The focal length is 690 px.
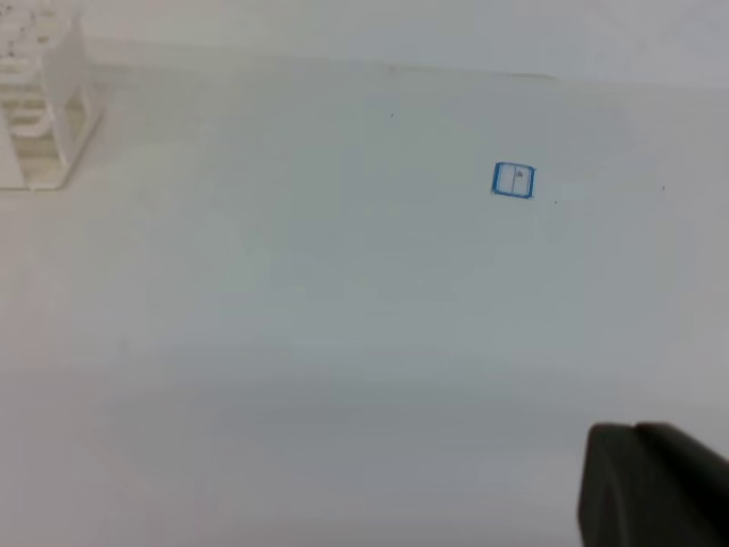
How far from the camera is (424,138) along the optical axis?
401 millimetres

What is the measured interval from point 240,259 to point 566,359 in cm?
14.7

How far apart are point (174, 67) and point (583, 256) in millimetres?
271

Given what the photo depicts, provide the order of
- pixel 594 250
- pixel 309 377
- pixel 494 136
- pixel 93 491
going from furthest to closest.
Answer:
pixel 494 136
pixel 594 250
pixel 309 377
pixel 93 491

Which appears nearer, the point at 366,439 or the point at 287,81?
the point at 366,439

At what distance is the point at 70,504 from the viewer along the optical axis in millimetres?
220

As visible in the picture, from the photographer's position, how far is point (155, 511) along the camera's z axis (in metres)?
0.222

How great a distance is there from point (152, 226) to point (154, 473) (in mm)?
131

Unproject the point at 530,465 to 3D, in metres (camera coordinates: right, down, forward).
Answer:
(0.063, 0.061, 0.248)

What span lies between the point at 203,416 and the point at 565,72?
35.7 centimetres

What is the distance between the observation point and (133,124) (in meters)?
0.382

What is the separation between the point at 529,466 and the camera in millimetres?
248

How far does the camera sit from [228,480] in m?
0.232

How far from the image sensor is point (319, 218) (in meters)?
0.338

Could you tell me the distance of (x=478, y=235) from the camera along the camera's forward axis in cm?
34.1

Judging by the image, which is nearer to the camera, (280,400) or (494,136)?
(280,400)

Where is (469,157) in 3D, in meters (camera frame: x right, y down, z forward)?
(0.066, -0.077, 0.391)

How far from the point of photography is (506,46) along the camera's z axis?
0.463m

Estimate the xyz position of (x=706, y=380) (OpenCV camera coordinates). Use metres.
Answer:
(0.146, 0.035, 0.287)

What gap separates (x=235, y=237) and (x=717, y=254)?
0.239 meters

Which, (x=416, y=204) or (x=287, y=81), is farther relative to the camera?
(x=287, y=81)

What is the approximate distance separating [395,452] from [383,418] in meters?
0.015

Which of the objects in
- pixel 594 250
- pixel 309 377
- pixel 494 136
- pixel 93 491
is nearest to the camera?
pixel 93 491
